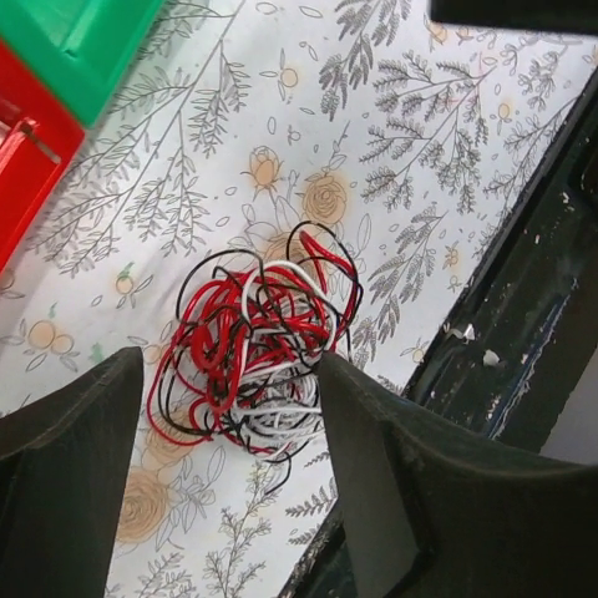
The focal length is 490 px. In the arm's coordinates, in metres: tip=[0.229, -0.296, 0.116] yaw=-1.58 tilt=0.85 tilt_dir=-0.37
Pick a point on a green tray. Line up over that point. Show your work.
Green tray: pixel (79, 44)
Spot straight below the gripper: (157, 321)
Error right in the image ≈ -0.039 m
Error up in the image ≈ 0.104 m
Image right, in the arm's axes = (cos(yaw), sin(yaw)) = (cos(-1.58), sin(-1.58)) = (-0.009, -1.000)
Image up, in the arm's axes = (-sin(yaw), cos(yaw)) = (1.000, -0.009)
Move = error right × image right + error up × image up = -0.039 × (-0.009, -1.000) + 0.104 × (1.000, -0.009) = (0.104, 0.038) m
Goal = tip + move = (0.229, -0.296) + (0.104, 0.038) = (0.333, -0.258) m
Length of the move = √(0.104² + 0.038²) = 0.111 m
Lined up before the move (within 0.02 m)? 0.111 ≥ 0.02, so no
